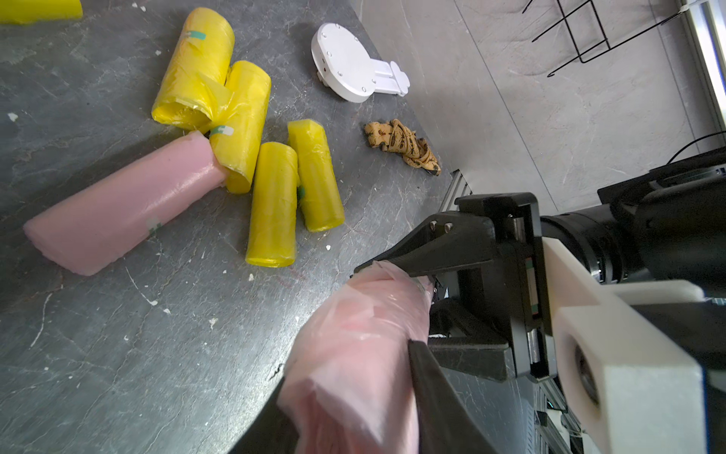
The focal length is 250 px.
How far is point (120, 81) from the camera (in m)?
0.251
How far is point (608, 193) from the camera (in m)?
0.160
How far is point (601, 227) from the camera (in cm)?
14.4
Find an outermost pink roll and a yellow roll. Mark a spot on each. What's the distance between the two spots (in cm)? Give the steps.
Outermost pink roll: at (89, 229), depth ~ 18.2 cm
Yellow roll: at (321, 205), depth ~ 32.3 cm
Gap in the image plane ~ 14.6 cm
Depth gap = 32.3 - 18.2 = 14.1 cm
Distance = sqrt(gap in the image plane**2 + depth gap**2) = sqrt(14.6**2 + 14.1**2) = 20.3 cm
